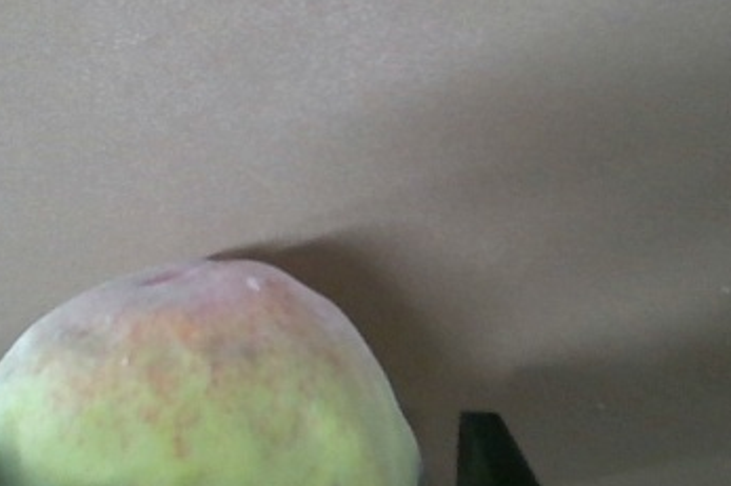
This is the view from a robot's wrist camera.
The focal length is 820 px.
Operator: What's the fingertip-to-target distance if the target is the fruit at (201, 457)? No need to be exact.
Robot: It's 4 cm.
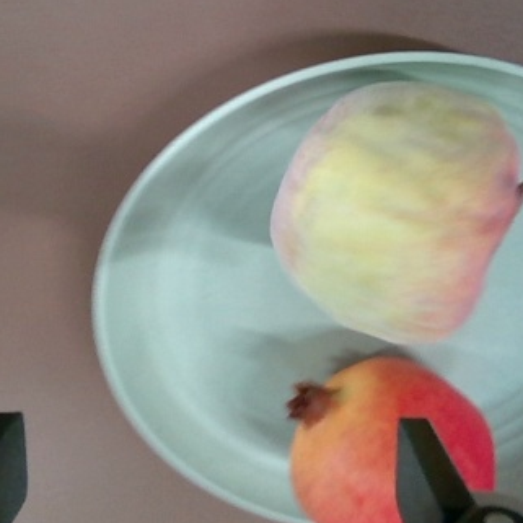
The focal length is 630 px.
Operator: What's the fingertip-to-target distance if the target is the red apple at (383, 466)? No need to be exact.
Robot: It's 9 cm.
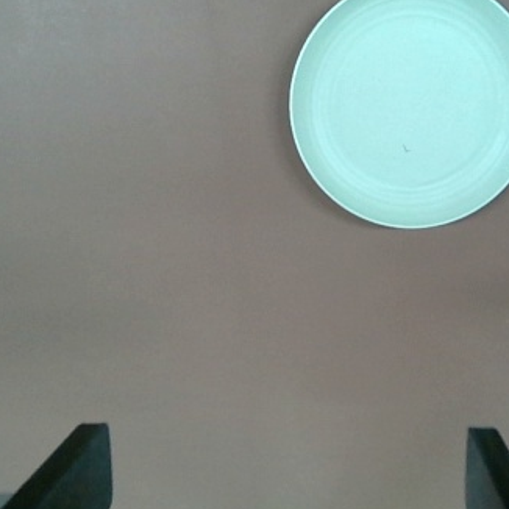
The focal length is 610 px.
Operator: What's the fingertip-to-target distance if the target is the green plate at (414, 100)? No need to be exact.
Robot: It's 44 cm.
